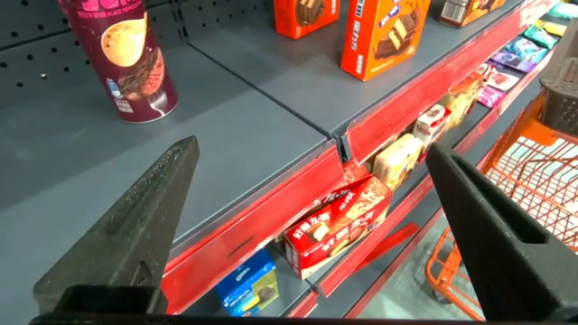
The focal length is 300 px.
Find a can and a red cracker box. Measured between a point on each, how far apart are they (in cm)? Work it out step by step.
Can: at (109, 22), depth ≈ 23.5 cm
Red cracker box: at (302, 14), depth ≈ 40.9 cm
Offset across the image ≈ 18.8 cm
Depth offset = 40.9 - 23.5 = 17.4 cm
Total distance = sqrt(offset across the image^2 + depth offset^2) = sqrt(18.8^2 + 17.4^2) = 25.6 cm
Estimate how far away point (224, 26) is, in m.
0.45
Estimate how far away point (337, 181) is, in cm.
28.9
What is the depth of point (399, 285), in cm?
104.6
